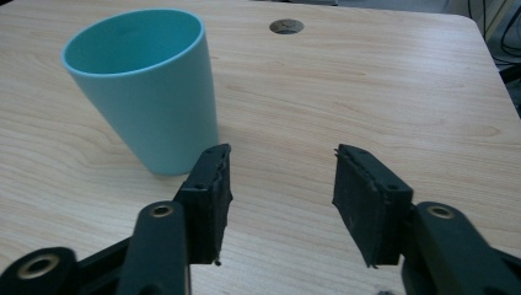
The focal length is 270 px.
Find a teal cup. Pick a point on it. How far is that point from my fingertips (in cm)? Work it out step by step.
Where the fingertips would meet: at (281, 162), depth ≈ 11.2 cm
Teal cup: at (137, 58), depth ≈ 20.8 cm
Forward = object depth - fingertip depth = 20.8 - 11.2 = 9.6 cm
Right of the fingertips ≈ -10.5 cm
Down from the fingertips ≈ -7.6 cm
Straight-line distance = sqrt(forward^2 + right^2 + down^2) = sqrt(9.6^2 + (-10.5)^2 + (-7.6)^2) = 16.1 cm
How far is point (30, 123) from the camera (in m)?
0.271
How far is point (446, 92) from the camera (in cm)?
26.7
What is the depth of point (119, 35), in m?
0.193
